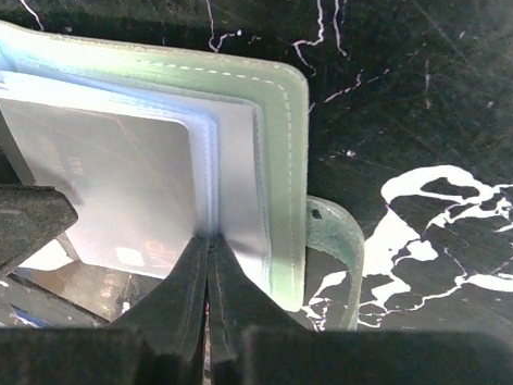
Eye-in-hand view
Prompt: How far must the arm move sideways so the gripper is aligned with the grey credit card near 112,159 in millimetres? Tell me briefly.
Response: Roughly 24mm left.

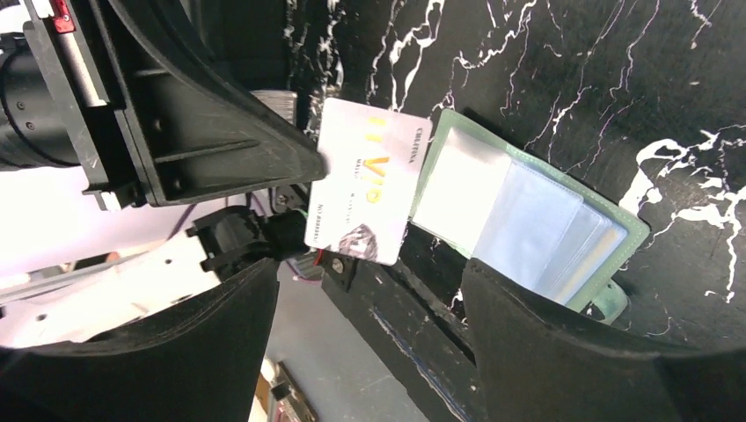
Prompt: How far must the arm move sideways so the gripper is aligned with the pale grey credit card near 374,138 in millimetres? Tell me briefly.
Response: Roughly 3mm right.

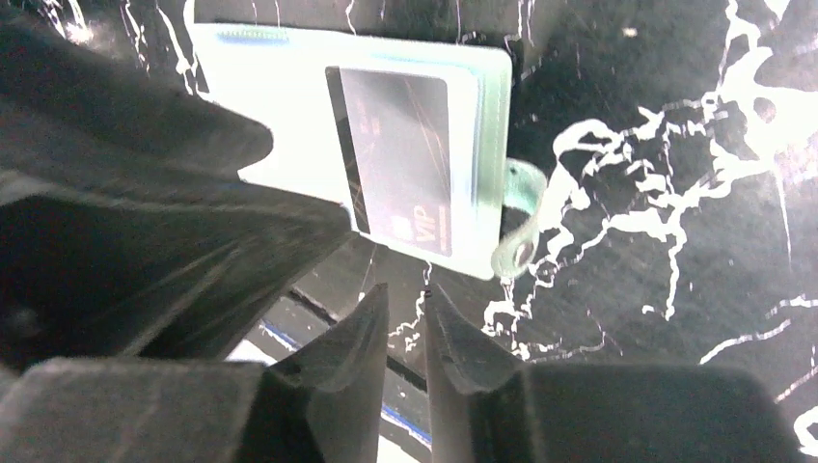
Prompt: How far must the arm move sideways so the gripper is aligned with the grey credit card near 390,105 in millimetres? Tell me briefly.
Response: Roughly 5mm left.

